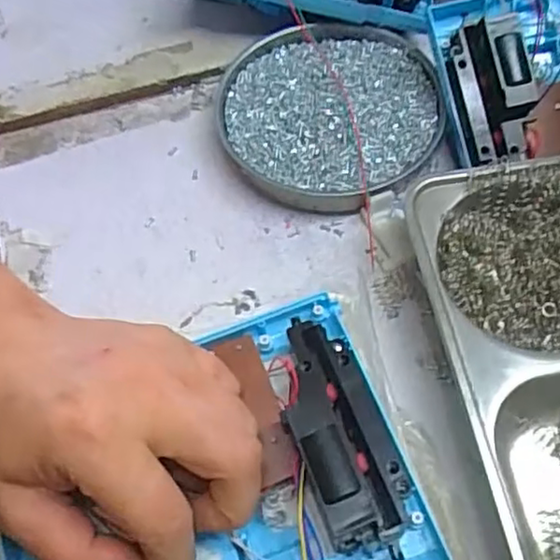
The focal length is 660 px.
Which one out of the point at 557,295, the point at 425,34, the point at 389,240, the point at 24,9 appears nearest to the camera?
the point at 557,295

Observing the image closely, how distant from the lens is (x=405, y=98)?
15.70 inches

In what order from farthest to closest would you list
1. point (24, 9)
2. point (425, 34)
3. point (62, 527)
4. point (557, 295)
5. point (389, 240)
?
1. point (24, 9)
2. point (425, 34)
3. point (389, 240)
4. point (557, 295)
5. point (62, 527)

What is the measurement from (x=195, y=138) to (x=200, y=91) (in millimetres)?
38

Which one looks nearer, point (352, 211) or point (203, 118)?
point (352, 211)

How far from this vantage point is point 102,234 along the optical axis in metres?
0.40

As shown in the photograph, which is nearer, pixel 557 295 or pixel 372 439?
pixel 372 439

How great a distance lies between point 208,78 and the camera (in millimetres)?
439

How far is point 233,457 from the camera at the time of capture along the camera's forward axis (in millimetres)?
238

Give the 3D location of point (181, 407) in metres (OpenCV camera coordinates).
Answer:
(-0.035, 0.045, 0.242)

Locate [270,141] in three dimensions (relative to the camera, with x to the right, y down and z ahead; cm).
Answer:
(-0.5, -8.4, 40.2)

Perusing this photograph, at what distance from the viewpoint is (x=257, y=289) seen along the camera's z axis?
1.207 ft

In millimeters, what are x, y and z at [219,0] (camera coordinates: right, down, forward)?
(-42, -195, 467)

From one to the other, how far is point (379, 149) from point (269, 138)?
2.63 inches

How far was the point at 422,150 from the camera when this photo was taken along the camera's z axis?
37.9 centimetres

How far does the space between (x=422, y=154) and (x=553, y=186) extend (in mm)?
80

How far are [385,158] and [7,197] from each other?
0.23 metres

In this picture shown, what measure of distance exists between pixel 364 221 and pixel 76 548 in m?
0.23

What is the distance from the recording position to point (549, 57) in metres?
0.38

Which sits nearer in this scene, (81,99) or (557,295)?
(557,295)

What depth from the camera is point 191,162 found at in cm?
41.4

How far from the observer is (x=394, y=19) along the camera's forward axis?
0.41 meters

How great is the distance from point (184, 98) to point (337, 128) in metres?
0.11
